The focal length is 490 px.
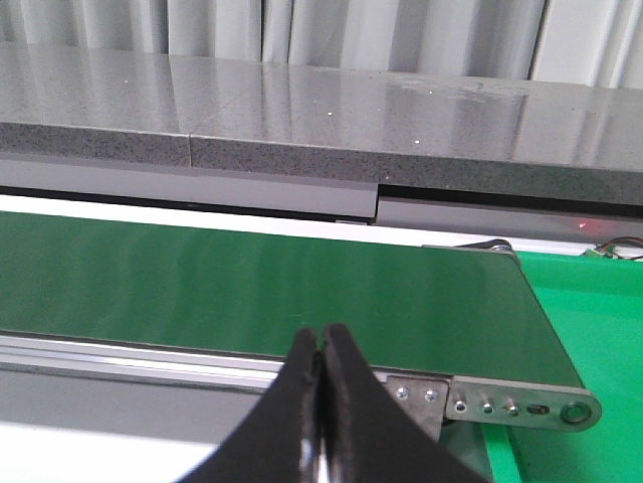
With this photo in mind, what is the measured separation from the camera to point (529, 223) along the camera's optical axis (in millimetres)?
594

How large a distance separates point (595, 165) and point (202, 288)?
0.456m

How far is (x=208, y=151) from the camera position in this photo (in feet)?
1.884

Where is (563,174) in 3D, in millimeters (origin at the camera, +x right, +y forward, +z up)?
(269, 549, 61)

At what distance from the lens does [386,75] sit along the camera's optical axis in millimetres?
1033

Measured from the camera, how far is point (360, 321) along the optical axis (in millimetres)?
314

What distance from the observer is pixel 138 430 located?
1.047 feet

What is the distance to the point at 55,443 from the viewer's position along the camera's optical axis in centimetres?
30.7

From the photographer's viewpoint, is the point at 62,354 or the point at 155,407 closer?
the point at 62,354

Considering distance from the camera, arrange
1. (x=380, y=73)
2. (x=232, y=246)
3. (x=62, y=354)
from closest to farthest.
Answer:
(x=62, y=354)
(x=232, y=246)
(x=380, y=73)

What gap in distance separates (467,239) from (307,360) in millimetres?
526

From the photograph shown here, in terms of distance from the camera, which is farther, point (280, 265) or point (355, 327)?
point (280, 265)

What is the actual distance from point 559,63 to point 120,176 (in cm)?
94.1

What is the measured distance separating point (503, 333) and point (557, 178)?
12.10 inches

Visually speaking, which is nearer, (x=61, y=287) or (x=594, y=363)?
(x=61, y=287)

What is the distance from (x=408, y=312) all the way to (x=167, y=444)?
0.569 ft

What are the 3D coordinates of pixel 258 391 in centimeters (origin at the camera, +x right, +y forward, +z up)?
(-3.6, 29.7, -9.7)

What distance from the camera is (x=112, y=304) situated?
31.6 cm

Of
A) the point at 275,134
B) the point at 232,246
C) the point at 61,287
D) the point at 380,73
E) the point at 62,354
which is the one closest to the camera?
the point at 62,354

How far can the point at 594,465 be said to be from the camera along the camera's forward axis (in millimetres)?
309

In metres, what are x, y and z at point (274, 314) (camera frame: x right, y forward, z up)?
(-0.028, 0.316, -0.054)

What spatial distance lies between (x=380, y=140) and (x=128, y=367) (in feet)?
1.339

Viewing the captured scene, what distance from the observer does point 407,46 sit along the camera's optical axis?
111.1cm
